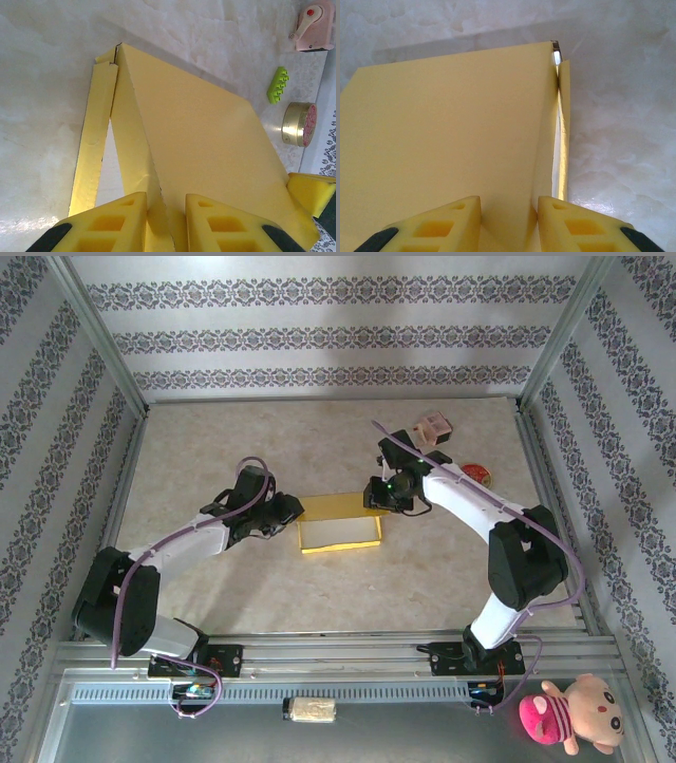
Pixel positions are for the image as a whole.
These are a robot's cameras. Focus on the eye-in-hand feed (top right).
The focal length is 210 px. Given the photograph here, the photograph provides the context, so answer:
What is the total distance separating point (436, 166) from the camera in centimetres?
12.2

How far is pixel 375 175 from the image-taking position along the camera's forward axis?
13.4 centimetres

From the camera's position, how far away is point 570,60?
15.7 cm

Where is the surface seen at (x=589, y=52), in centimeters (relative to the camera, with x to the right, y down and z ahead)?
(6.0, -5.6, 15.1)

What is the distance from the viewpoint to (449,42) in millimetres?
191

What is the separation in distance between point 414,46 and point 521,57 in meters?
0.125

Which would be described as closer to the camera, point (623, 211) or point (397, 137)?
point (397, 137)

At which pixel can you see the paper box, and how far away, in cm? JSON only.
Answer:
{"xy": [445, 131], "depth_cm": 13.2}

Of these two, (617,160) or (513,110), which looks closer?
(513,110)

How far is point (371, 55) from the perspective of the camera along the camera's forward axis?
0.228 meters

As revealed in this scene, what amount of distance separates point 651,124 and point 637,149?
21mm

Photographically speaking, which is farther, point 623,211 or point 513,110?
point 623,211

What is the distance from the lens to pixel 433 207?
11.1 cm

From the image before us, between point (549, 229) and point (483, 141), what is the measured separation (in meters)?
0.063

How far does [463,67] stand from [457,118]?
0.043 meters

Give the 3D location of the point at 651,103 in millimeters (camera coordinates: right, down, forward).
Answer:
(101, -17, 143)

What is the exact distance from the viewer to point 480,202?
9.5 cm

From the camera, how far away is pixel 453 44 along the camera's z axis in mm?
189
